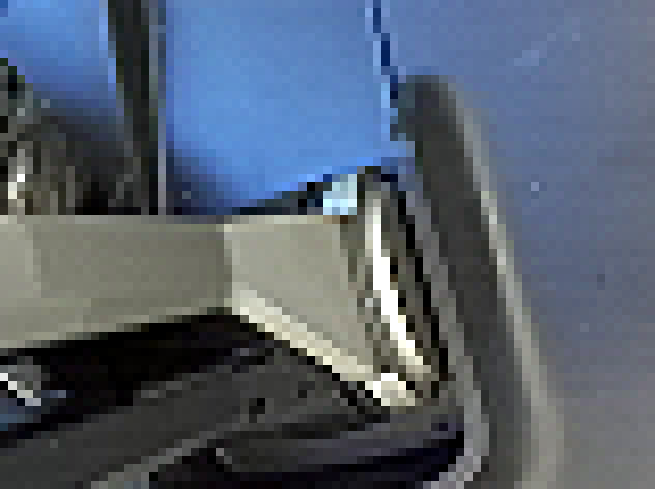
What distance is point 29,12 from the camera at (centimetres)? 56 centimetres
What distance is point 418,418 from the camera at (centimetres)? 41 centimetres
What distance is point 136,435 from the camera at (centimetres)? 24 centimetres
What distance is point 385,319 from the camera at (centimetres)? 34 centimetres
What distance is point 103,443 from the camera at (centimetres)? 22 centimetres
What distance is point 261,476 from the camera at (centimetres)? 45 centimetres
